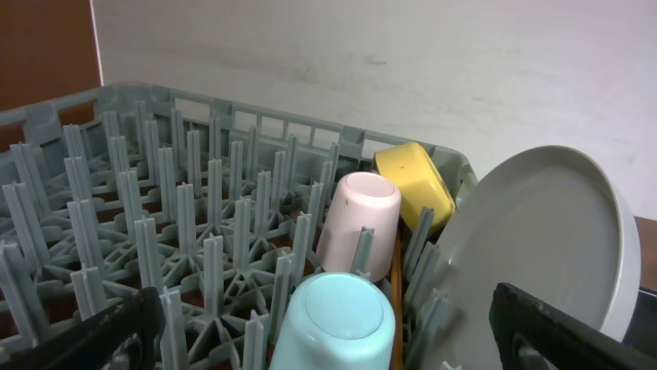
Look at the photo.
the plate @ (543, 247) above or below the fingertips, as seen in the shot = above
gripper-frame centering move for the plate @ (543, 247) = 14.2 cm to the right; 6.0 cm down
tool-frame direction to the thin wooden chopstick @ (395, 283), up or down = down
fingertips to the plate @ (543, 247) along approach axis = 10.7 cm
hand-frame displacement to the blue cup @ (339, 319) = 0.6 cm to the right; 5.8 cm down; 4.7 cm forward
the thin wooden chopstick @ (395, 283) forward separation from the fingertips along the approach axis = 17.4 cm
